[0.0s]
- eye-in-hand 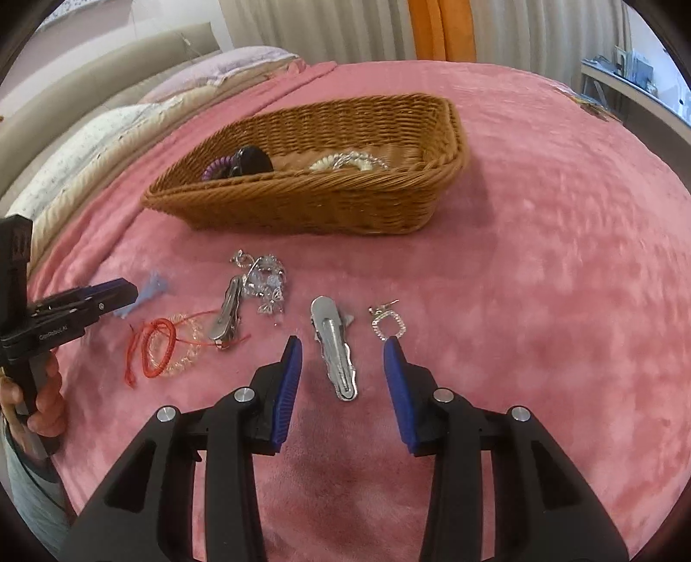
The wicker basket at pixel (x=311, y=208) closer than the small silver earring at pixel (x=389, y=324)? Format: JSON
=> {"estimate": false}
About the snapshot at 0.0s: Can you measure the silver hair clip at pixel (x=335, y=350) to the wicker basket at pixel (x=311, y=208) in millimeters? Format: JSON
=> {"estimate_mm": 91}
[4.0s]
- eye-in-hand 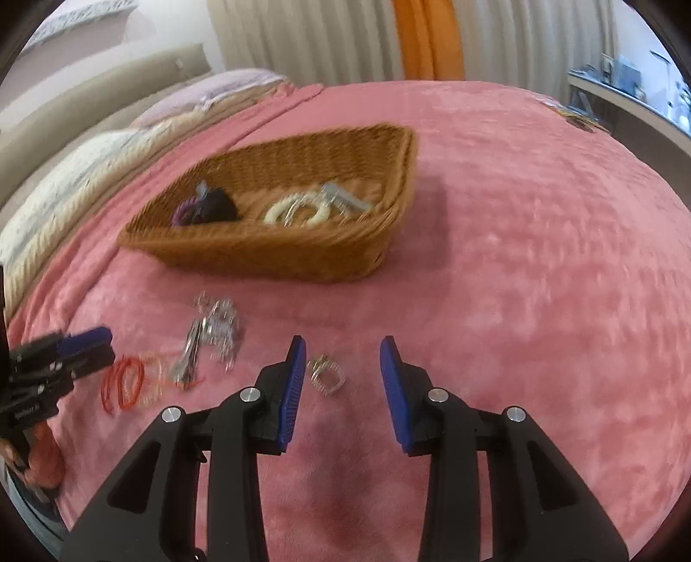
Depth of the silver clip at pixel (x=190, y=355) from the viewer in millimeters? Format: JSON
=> {"estimate_mm": 155}
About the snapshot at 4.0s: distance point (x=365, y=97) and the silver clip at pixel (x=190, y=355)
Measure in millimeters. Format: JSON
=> {"estimate_mm": 848}
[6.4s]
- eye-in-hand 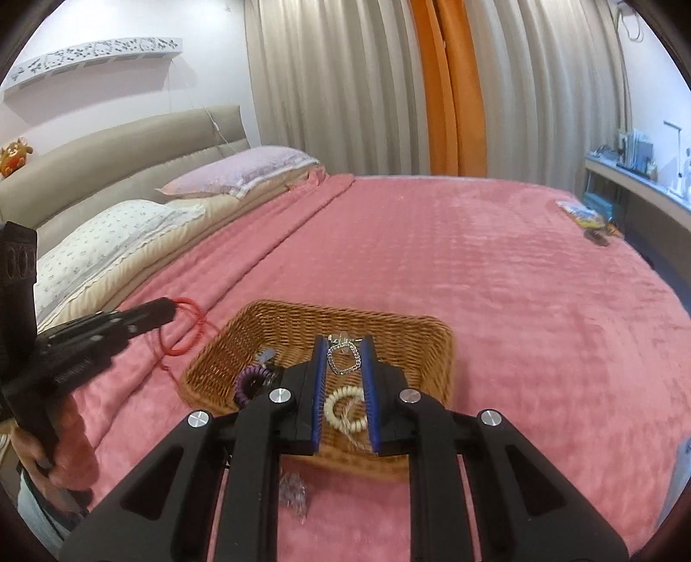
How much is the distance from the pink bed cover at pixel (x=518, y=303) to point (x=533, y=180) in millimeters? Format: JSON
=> {"estimate_mm": 1733}
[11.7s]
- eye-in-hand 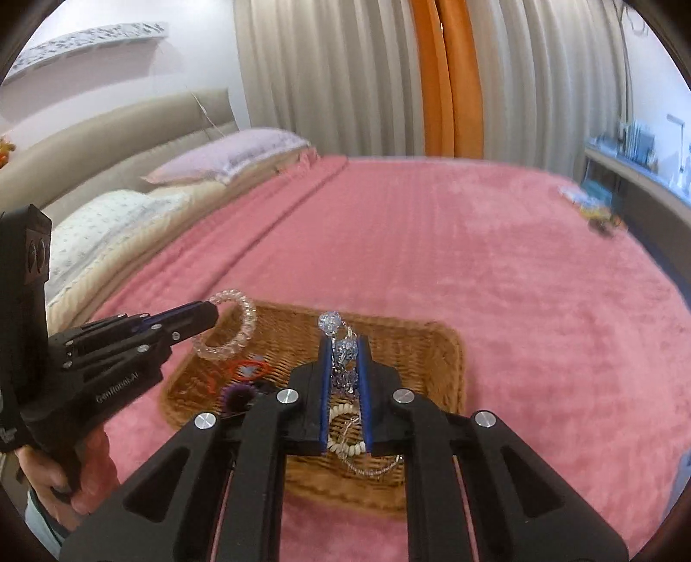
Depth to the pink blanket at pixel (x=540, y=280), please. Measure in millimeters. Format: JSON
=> {"estimate_mm": 368}
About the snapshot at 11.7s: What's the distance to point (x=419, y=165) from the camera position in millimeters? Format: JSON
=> {"estimate_mm": 1066}
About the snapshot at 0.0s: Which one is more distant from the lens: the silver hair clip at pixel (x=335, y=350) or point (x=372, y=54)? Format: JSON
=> {"estimate": "point (x=372, y=54)"}
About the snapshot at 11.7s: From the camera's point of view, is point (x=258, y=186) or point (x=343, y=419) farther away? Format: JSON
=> {"estimate": "point (x=258, y=186)"}
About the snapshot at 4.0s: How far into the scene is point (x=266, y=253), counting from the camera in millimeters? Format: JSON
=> {"estimate_mm": 155}
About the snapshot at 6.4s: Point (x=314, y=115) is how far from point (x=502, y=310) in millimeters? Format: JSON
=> {"estimate_mm": 2012}
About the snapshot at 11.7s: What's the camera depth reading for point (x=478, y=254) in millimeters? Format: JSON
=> {"estimate_mm": 452}
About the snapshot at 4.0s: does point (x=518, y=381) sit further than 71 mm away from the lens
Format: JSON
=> {"estimate": true}
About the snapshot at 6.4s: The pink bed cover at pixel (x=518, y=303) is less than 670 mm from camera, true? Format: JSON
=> {"estimate": true}
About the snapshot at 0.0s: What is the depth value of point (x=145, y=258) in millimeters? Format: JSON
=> {"estimate_mm": 234}
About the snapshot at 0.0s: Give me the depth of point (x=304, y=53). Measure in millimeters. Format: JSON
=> {"estimate_mm": 1429}
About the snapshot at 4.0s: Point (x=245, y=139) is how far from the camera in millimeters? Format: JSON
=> {"estimate_mm": 566}
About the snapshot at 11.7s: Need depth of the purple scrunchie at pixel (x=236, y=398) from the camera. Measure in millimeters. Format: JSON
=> {"estimate_mm": 233}
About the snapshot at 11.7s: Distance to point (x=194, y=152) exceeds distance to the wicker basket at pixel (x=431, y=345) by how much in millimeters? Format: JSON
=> {"estimate_mm": 577}
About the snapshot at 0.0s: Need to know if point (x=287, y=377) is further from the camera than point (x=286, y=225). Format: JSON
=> {"estimate": false}
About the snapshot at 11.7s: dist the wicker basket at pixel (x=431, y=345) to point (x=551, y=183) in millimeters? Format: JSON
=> {"estimate_mm": 1058}
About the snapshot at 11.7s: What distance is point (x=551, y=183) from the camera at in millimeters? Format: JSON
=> {"estimate_mm": 807}
